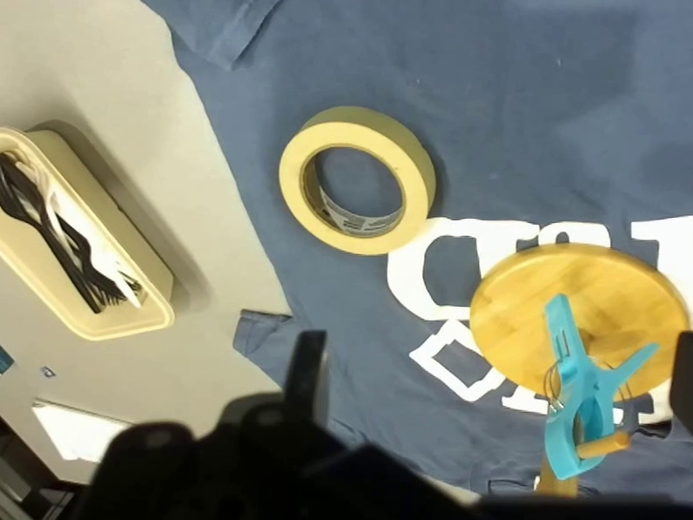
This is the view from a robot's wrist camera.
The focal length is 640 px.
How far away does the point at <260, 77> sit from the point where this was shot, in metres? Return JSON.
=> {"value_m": 0.458}
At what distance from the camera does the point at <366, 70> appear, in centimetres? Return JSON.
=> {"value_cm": 42.4}
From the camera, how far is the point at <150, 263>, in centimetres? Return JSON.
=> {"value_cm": 60.9}
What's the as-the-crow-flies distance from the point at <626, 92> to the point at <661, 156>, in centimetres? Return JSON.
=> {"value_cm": 4.9}
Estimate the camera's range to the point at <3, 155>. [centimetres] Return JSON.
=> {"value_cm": 58.2}
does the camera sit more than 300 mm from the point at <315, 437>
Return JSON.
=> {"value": false}
